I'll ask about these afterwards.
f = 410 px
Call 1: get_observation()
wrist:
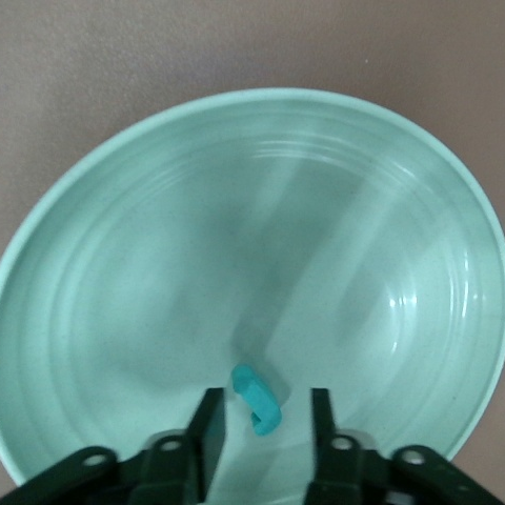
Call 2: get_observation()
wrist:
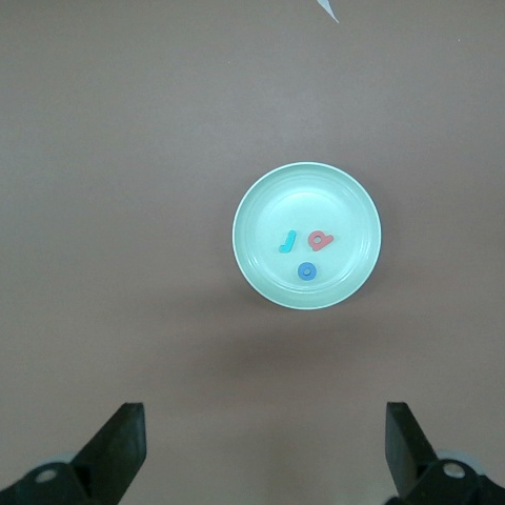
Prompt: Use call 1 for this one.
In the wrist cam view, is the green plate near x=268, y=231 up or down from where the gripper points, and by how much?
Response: Looks like 72 mm up.

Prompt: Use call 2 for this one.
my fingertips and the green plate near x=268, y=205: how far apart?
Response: About 411 mm straight-line.

